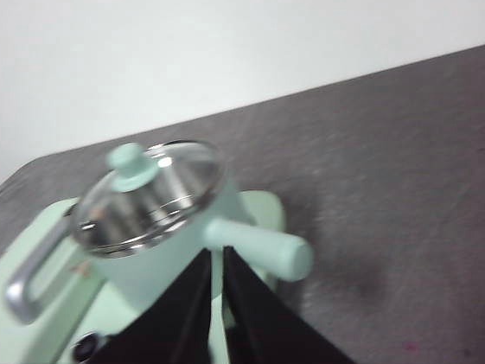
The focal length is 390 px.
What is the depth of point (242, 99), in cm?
80.0
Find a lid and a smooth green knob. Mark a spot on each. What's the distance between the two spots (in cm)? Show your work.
Lid: at (153, 189), depth: about 34.9 cm
Smooth green knob: at (136, 169), depth: about 33.5 cm
Difference across the image: about 2.3 cm
Depth difference = 34.9 - 33.5 = 1.4 cm
Distance = sqrt(difference across the image^2 + depth difference^2) = sqrt(2.3^2 + 1.4^2) = 2.7 cm
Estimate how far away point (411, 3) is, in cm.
61.1
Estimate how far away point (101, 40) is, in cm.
81.8
